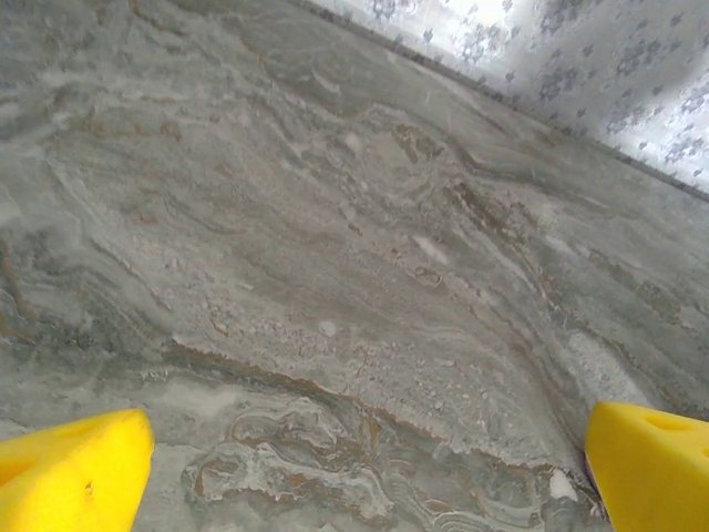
What is the depth value of the spot at pixel (176, 302)?
about 23.1 cm
distance camera the spot at pixel (103, 387)
about 19.7 cm
The spot at pixel (639, 119) or the spot at pixel (538, 398), which one's closer?
the spot at pixel (538, 398)
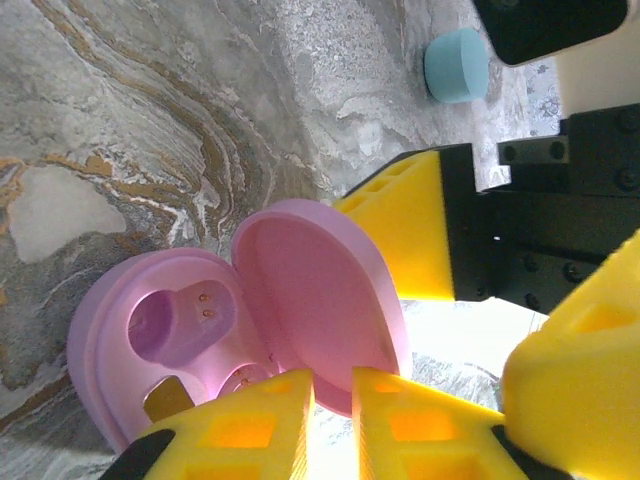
What is the depth value of the spot at pixel (536, 28)?
about 10.9 cm
distance camera the spot at pixel (79, 173)
about 8.2 cm
The spot at pixel (287, 205) or the spot at pixel (261, 24), which one's closer?
the spot at pixel (287, 205)
